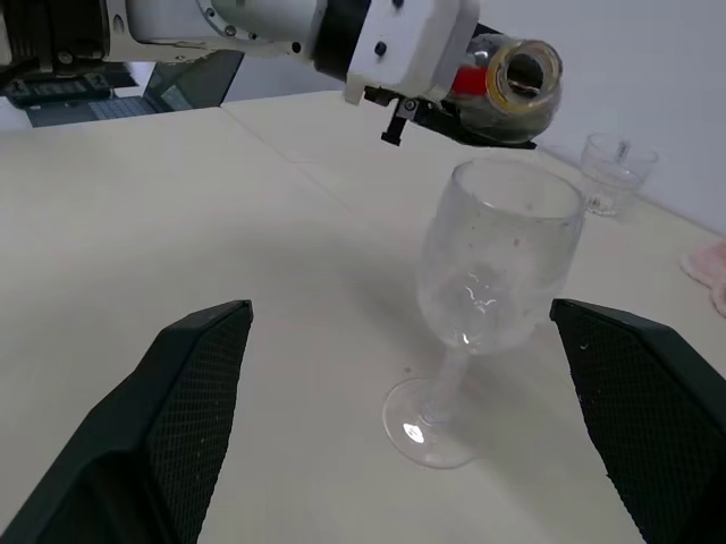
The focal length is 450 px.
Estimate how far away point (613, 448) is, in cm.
8.0
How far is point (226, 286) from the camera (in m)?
0.38
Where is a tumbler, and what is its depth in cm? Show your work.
Pixel: (615, 170)
Endpoints: (579, 161), (639, 190)
Apparent size = √((639 - 579)² + (190 - 161)²) = 67 px
True size ≈ 8.1 cm
Depth = focal length · true size / apparent size = 450 · 8.1 / 67 = 54.4 cm
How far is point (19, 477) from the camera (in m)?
0.24
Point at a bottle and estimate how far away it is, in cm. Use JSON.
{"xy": [517, 84], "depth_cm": 20.4}
